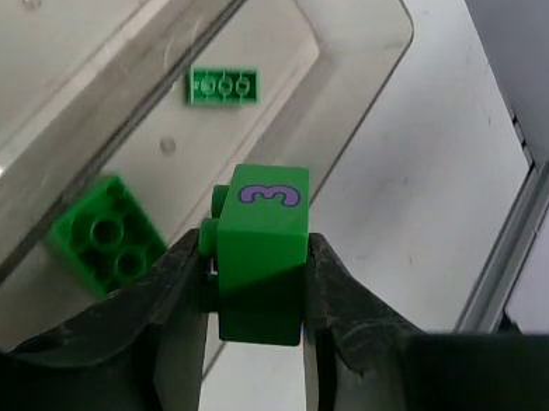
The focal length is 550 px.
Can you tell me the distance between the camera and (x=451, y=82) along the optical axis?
1.327 feet

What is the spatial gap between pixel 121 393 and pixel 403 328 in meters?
0.042

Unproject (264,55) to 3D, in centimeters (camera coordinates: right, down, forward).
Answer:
(-0.5, -7.7, 28.0)

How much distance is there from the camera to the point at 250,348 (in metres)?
0.286

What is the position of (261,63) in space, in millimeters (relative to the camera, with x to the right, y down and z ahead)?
(-6, -72, 279)

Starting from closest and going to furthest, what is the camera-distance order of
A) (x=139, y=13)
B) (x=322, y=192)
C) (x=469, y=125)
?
(x=139, y=13), (x=322, y=192), (x=469, y=125)

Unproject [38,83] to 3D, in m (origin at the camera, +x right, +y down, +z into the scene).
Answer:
(-0.089, -0.046, 0.205)

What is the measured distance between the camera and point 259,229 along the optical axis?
0.117 metres

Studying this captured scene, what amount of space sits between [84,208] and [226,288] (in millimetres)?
94

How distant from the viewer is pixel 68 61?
0.212 meters

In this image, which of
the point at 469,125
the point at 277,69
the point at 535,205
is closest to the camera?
the point at 277,69

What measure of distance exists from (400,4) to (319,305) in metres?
0.204

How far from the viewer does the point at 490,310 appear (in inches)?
17.84

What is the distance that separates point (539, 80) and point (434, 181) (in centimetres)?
18.8

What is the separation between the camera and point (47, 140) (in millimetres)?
207

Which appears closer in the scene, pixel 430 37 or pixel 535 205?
pixel 430 37

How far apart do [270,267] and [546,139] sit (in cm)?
51.1

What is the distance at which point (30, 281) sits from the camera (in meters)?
0.208

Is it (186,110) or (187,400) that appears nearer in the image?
(187,400)

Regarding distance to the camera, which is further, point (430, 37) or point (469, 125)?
point (469, 125)

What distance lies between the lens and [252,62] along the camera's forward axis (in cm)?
27.4

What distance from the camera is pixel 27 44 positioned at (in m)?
0.201

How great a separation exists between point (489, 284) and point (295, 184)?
378 millimetres
